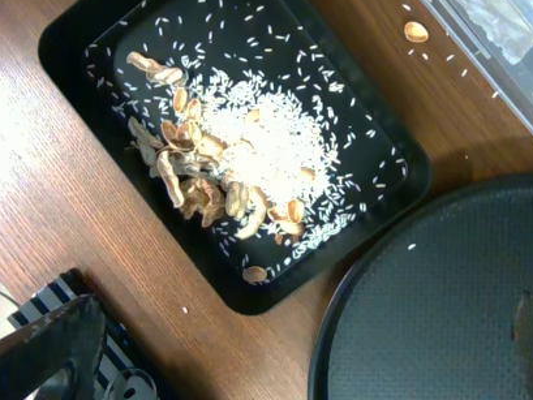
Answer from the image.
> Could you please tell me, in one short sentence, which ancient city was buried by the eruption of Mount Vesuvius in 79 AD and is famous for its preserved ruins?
The city was Pompeii.
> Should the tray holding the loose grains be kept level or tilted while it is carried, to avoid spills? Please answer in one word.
Level
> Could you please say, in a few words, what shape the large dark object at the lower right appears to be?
Round, with a rim
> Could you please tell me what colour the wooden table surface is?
The wooden table surface is brown.
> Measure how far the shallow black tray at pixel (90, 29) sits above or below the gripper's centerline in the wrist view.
Up: 22 mm
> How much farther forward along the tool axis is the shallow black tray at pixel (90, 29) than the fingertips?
283 mm
